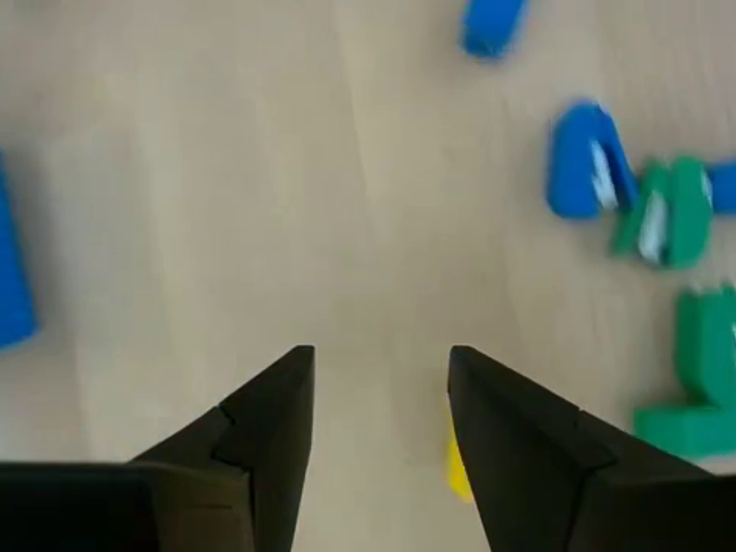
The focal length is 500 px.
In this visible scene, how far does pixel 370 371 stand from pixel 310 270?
0.155ft

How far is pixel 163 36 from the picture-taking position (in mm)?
205

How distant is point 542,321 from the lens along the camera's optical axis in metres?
0.193

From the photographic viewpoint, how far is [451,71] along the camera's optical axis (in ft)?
0.638

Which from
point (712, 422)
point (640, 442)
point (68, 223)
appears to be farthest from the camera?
point (68, 223)

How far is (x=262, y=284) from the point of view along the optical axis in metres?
0.202

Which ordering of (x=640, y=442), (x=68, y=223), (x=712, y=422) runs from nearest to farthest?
(x=640, y=442) < (x=712, y=422) < (x=68, y=223)

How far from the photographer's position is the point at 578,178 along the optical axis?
17.7cm

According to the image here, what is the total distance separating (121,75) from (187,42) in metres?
0.033

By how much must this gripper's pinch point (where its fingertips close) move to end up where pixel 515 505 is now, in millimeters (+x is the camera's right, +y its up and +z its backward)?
(20, -14, 34)

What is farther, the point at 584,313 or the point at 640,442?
the point at 584,313

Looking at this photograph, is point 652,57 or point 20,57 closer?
point 652,57

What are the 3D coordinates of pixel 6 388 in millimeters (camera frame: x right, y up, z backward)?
(-165, -52, -214)

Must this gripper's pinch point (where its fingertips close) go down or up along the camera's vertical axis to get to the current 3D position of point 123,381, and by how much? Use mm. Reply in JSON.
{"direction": "down", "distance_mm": 26}

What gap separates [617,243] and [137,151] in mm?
195

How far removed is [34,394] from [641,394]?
253 mm

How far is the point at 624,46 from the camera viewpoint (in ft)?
0.619

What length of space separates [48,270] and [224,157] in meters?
0.096

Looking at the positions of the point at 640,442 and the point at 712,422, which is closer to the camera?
the point at 640,442

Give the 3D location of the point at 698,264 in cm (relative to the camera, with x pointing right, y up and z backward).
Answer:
(11.9, 0.4, -18.7)

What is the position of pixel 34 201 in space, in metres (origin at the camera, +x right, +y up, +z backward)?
(-0.149, 0.033, -0.212)

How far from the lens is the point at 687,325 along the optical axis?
0.592 ft

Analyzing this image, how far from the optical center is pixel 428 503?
0.654ft

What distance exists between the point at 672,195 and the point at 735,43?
6.4cm

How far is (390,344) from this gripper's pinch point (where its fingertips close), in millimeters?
89

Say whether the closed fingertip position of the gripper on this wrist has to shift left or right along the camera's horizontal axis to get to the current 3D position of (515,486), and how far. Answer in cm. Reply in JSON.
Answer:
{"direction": "right", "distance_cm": 2.0}

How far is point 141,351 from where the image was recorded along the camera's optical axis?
0.681 feet
